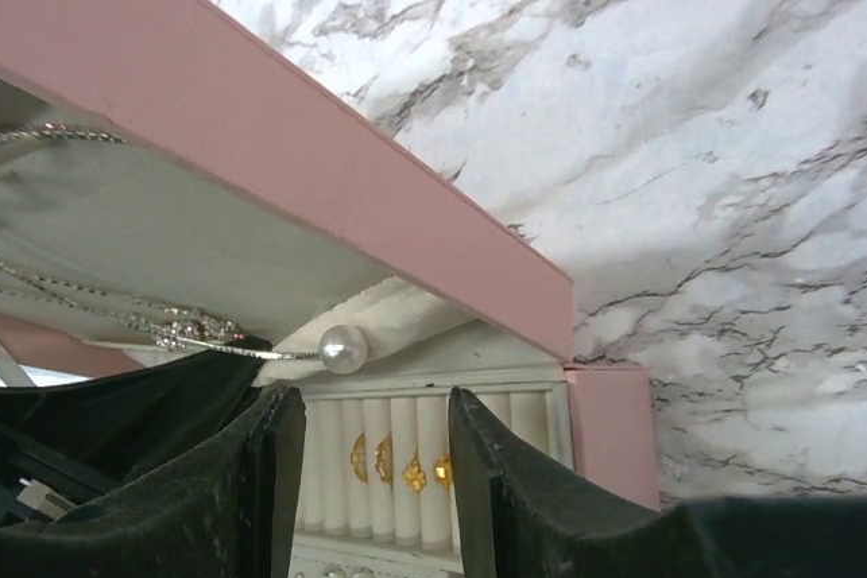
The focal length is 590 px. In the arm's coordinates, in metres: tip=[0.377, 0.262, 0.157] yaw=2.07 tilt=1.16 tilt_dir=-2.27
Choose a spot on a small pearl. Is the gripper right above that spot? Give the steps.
Small pearl: pixel (345, 349)
Going straight down, the gripper lands at: (589, 405)
Error right in the picture ≈ -0.028 m
Error up in the picture ≈ 0.017 m
Picture right, in the arm's axes = (cos(yaw), sin(yaw)) = (cos(2.07), sin(2.07)) = (-0.479, 0.878)
Picture up, in the arm's axes = (-sin(yaw), cos(yaw)) = (-0.878, -0.479)
Move = error right × picture right + error up × picture up = -0.028 × (-0.479, 0.878) + 0.017 × (-0.878, -0.479) = (-0.002, -0.033) m
Goal = tip + move = (0.377, 0.262) + (-0.002, -0.033) = (0.375, 0.229) m
Length of the move = √((-0.002)² + (-0.033)²) = 0.033 m
Lined up (within 0.02 m)? 0.033 ≥ 0.02, so no
